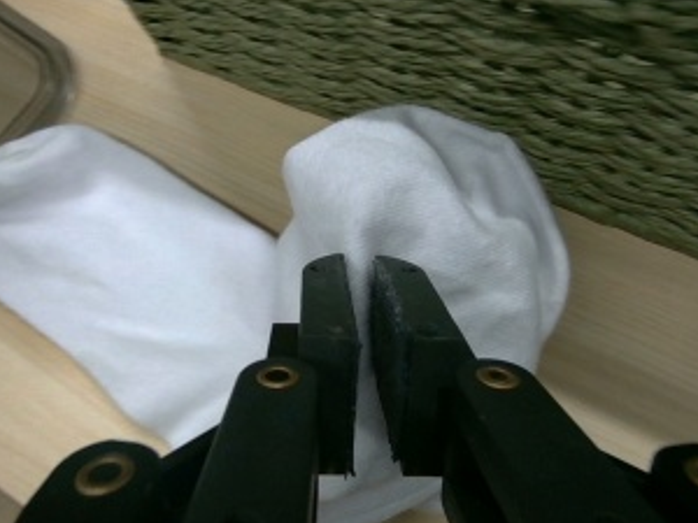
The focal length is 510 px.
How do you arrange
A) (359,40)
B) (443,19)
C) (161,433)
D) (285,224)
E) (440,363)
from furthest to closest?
(285,224) → (161,433) → (359,40) → (443,19) → (440,363)

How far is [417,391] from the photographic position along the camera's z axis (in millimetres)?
78

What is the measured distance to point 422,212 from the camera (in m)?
0.136

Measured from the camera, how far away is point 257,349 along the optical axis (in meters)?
0.172

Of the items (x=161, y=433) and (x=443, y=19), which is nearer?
(x=443, y=19)

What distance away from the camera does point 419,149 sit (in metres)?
0.143

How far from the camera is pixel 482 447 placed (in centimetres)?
6.3

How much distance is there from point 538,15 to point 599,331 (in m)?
0.106

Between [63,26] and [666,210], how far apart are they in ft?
0.841

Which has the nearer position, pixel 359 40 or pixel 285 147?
pixel 359 40

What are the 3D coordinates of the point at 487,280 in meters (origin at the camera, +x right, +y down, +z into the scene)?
(0.036, 0.005, 0.135)

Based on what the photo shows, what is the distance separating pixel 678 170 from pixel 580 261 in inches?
1.83

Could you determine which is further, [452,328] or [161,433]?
[161,433]

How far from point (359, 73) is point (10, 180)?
138 millimetres

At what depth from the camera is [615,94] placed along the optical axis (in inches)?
4.88

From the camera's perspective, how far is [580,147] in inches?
5.94

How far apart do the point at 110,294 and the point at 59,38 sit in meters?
0.131

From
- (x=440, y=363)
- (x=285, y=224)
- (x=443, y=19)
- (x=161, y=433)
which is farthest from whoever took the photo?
(x=285, y=224)

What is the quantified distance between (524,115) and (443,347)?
0.094 meters

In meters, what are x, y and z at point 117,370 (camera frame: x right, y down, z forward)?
(-0.084, 0.040, 0.177)

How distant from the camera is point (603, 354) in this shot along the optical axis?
0.557 ft

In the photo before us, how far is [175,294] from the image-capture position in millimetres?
179

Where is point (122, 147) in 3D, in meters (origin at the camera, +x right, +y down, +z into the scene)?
(-0.089, -0.045, 0.192)
